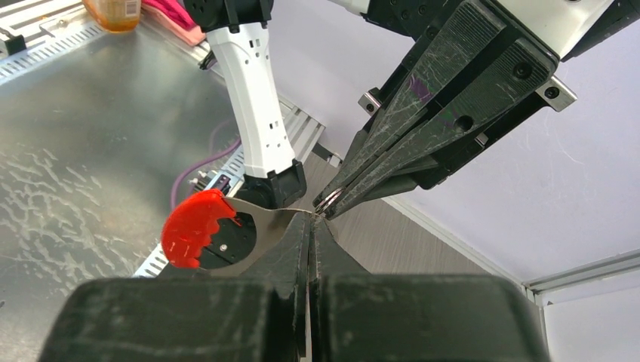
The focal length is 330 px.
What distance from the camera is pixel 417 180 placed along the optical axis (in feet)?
0.692

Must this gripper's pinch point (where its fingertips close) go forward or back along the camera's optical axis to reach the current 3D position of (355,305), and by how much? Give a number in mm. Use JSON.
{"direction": "back", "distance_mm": 116}

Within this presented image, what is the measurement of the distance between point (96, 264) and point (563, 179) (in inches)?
33.01

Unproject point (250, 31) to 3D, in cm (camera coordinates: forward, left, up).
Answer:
(38.9, 7.9, 18.4)

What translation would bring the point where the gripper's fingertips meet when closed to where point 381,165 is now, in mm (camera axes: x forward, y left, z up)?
(14, -36, 28)

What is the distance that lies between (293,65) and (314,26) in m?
0.099

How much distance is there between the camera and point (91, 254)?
0.435 m

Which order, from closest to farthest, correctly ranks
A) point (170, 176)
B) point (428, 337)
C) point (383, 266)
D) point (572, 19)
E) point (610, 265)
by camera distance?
point (428, 337), point (572, 19), point (170, 176), point (383, 266), point (610, 265)

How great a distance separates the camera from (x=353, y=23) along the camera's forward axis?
1.978 ft

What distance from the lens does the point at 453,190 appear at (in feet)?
2.549

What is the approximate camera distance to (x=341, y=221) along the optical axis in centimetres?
66.7

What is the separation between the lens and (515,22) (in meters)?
0.147

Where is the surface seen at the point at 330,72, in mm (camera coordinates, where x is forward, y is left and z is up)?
(686, -31, 236)

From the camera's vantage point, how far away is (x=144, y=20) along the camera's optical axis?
69.4cm

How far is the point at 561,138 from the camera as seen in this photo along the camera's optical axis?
0.609m

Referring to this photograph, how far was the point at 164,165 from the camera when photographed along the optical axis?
551mm

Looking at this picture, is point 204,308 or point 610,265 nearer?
point 204,308

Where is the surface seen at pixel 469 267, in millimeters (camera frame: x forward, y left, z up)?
(775, -365, -197)

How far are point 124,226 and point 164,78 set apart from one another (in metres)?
0.324

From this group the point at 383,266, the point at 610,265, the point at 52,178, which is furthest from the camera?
the point at 610,265

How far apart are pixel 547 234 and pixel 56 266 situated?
947 millimetres

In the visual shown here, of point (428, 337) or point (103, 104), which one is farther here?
point (103, 104)

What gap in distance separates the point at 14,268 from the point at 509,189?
86.7 cm

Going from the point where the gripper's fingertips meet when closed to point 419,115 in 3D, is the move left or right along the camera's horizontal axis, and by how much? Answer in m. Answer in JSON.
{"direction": "right", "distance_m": 0.055}

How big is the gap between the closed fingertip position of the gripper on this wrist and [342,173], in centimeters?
3.4

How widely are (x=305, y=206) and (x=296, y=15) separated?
1.217ft

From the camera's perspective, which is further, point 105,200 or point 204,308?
point 105,200
